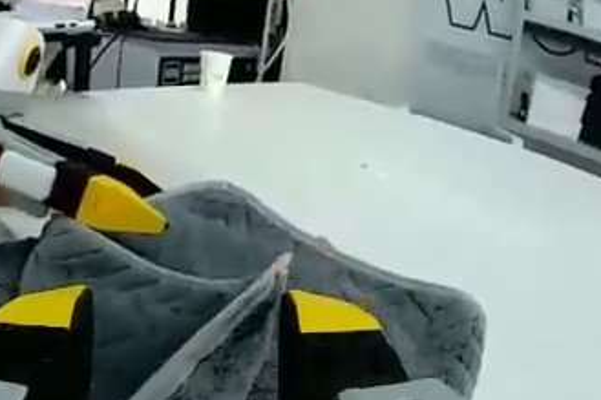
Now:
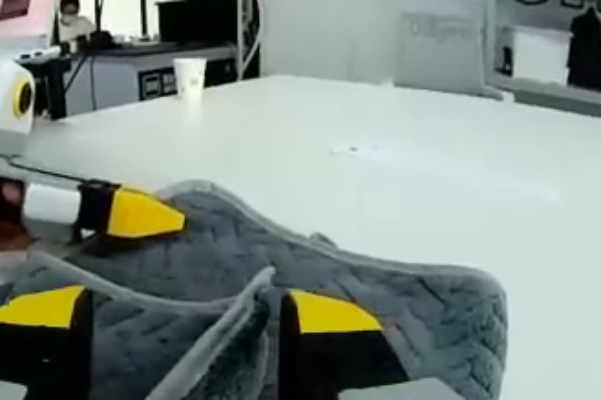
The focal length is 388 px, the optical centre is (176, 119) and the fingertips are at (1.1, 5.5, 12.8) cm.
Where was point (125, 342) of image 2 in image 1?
[141, 308]
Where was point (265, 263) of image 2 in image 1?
[280, 251]
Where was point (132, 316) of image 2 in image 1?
[147, 285]
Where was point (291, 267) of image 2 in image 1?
[296, 263]
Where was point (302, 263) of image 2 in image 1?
[306, 262]
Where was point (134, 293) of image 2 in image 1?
[151, 264]
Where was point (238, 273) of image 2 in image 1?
[250, 259]
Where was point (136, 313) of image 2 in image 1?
[151, 283]
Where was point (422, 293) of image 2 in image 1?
[411, 305]
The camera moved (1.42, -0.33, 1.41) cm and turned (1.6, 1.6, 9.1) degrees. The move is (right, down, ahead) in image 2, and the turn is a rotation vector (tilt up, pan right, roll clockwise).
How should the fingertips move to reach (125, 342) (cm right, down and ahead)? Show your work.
Match in image 1: (141, 308)
Lens distortion: too large to triangulate
Depth by eye ≈ 15.3 cm
Right of the camera ≈ -2.3 cm
Down from the camera ≈ 10.1 cm
Offset = (right, down, depth) - fingertips = (-2.3, 10.1, 15.3) - (1.1, 5.5, 12.8) = (-3.4, 4.6, 2.5) cm
Would closing now pinch that exact spot? no
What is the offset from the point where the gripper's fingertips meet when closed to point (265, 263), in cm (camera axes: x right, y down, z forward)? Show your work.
Match in image 1: (280, 251)
Lens distortion: too large to triangulate
Depth by eye ≈ 21.2 cm
Right of the camera ≈ 5.3 cm
Down from the camera ≈ 8.5 cm
Offset = (right, down, depth) - fingertips = (5.3, 8.5, 21.2) - (1.1, 5.5, 12.8) = (4.2, 3.0, 8.4) cm
Would closing now pinch that exact spot? no
